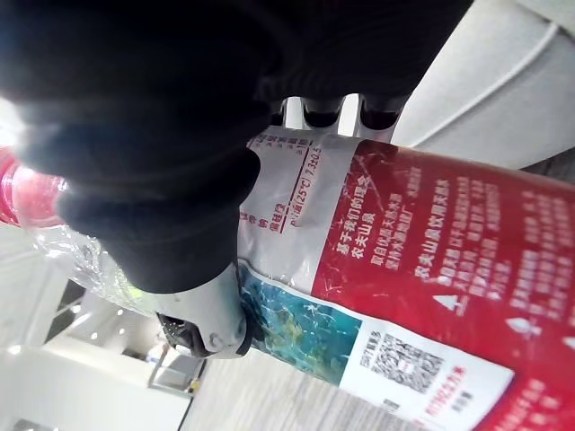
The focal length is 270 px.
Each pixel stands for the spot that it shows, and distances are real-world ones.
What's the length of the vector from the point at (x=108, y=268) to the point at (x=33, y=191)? 5.9 cm
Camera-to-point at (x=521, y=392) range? 6.4 cm
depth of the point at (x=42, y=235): 12.5 cm
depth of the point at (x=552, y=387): 6.1 cm
